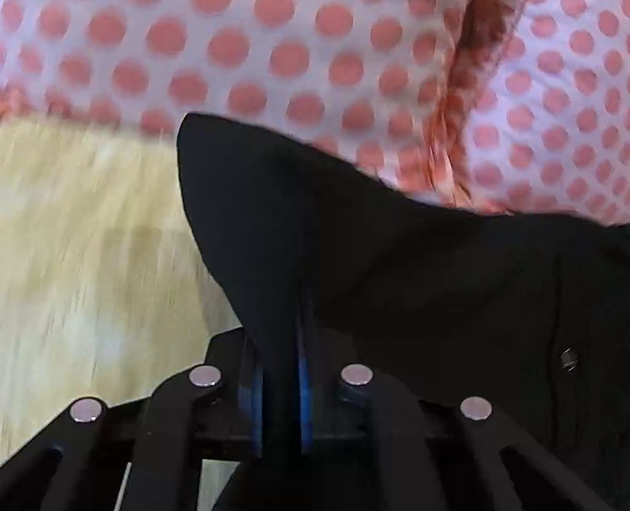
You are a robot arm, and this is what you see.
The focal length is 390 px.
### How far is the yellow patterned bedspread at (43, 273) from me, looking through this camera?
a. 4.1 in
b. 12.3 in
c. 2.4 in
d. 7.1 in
d.

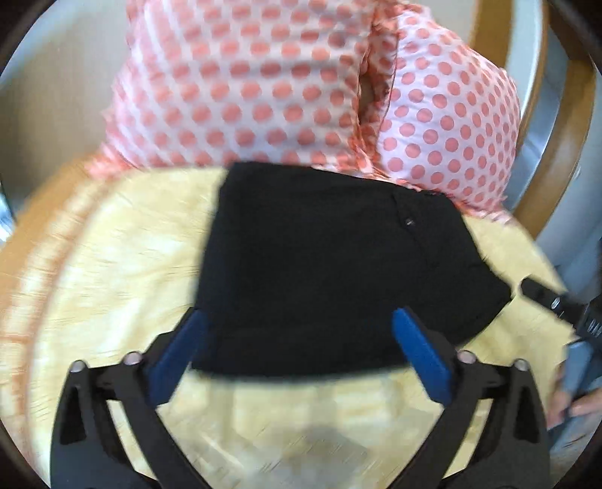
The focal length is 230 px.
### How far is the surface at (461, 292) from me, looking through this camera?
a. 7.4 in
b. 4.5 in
a.

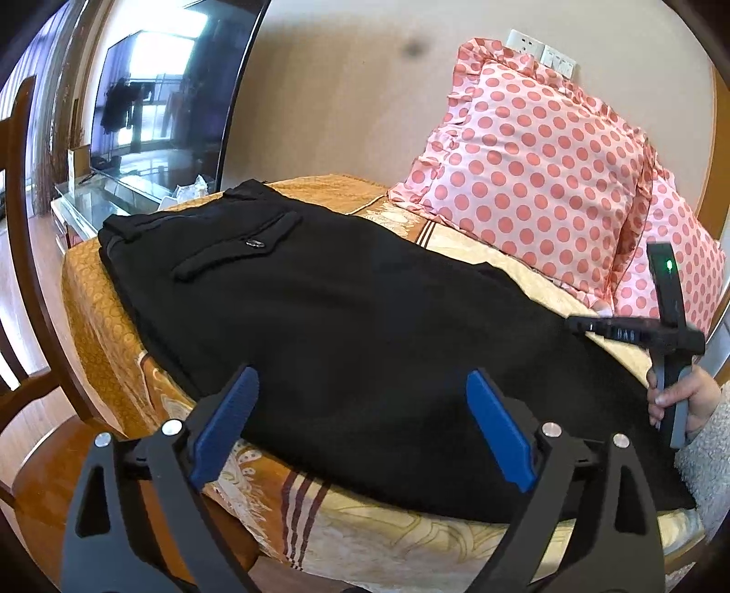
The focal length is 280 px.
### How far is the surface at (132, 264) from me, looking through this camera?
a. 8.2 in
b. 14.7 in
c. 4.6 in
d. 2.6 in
c.

